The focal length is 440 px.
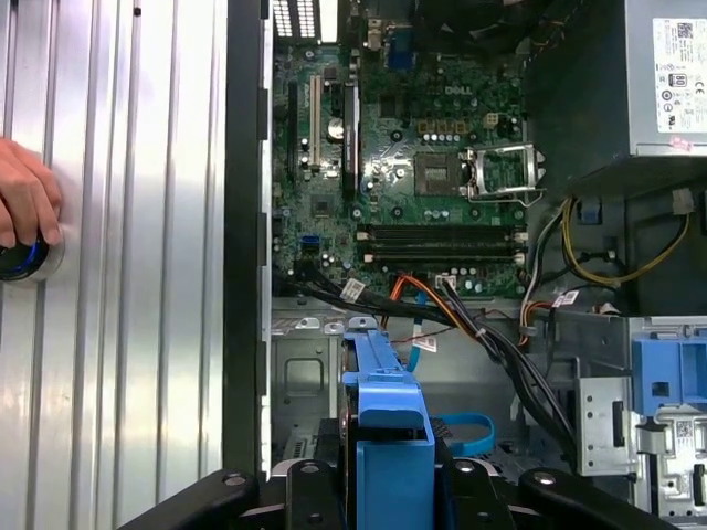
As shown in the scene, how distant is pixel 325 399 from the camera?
42.1 cm

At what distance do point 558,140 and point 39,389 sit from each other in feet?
1.738

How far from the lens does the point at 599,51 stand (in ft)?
1.036

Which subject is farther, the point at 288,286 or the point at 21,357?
the point at 21,357

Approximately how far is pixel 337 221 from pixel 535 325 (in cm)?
20.7

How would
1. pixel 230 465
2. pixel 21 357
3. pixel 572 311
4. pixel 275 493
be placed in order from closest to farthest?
pixel 275 493
pixel 230 465
pixel 572 311
pixel 21 357

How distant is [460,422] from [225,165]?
0.734 feet

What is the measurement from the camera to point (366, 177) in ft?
1.374

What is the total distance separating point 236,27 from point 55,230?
27.0 centimetres

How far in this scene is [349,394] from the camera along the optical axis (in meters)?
0.142

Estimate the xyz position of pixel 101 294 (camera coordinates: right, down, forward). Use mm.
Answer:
(-243, 24, 423)

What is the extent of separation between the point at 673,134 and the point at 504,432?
0.295m

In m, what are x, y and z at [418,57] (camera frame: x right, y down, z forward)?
(0.065, -0.205, 0.422)

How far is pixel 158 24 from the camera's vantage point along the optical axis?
0.439 metres

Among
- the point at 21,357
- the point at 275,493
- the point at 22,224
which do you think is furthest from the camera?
the point at 21,357

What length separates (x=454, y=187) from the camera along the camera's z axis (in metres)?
0.419

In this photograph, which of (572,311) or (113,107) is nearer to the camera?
(572,311)

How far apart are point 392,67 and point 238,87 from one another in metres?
0.217

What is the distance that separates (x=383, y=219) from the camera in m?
0.418

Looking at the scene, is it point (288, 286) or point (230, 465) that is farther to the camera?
point (288, 286)

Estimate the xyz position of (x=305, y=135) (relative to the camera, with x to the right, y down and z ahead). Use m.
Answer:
(-0.043, -0.128, 0.415)

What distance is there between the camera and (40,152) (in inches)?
16.79

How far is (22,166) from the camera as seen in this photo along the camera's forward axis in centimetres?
38.1
